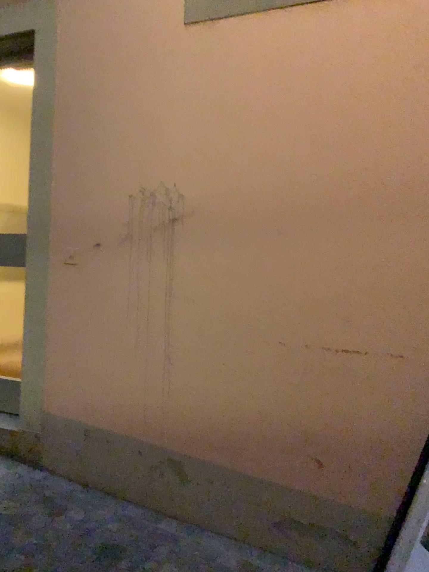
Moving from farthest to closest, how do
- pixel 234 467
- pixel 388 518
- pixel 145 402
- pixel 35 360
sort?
pixel 35 360 → pixel 145 402 → pixel 234 467 → pixel 388 518

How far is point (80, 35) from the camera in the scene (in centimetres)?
256

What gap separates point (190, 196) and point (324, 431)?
1.21 meters

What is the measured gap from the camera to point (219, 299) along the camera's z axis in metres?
2.20

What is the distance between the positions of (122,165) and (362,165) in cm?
117

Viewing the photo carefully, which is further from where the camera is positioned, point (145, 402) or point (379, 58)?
point (145, 402)

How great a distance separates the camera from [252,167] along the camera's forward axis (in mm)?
2145

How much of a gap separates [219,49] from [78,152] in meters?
0.90

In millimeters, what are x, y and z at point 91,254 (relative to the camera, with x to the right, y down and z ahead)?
(-639, -131, 2496)

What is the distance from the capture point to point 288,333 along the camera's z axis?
208cm

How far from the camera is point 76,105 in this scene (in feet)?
8.32

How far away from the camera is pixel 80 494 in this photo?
92.7 inches

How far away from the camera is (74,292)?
253 centimetres

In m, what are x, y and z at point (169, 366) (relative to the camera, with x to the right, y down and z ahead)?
(-0.21, 0.42, 2.31)

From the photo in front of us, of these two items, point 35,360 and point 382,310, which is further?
point 35,360

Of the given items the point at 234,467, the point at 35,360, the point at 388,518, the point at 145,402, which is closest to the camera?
the point at 388,518

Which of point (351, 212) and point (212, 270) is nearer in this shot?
point (351, 212)

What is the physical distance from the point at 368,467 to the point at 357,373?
382 millimetres

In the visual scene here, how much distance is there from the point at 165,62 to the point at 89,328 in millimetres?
1387

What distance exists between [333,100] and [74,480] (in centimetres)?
225

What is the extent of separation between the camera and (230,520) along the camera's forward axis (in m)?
2.19

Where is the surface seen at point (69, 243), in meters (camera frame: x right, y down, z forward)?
(-0.77, -0.19, 2.55)

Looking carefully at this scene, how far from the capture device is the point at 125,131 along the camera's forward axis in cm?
242
